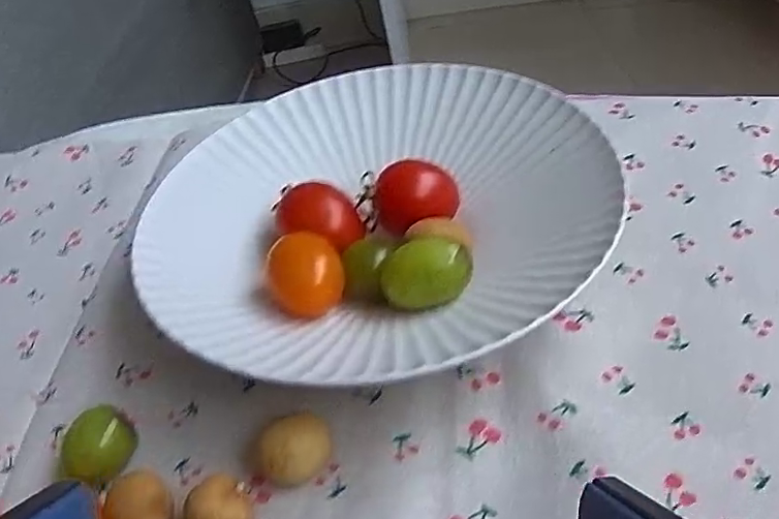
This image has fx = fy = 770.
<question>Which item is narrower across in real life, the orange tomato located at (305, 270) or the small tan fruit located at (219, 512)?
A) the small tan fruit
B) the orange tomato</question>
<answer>A)</answer>
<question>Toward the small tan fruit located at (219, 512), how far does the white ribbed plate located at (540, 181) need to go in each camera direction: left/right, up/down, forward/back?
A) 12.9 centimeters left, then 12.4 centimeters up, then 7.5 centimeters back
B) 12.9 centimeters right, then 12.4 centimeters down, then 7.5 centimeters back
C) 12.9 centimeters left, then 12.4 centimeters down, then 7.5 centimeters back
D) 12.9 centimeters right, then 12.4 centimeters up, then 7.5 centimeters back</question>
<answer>C)</answer>
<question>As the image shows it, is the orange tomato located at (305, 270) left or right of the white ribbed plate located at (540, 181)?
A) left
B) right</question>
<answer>A)</answer>
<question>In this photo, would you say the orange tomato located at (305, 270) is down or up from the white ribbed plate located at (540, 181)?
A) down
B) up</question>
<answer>A)</answer>
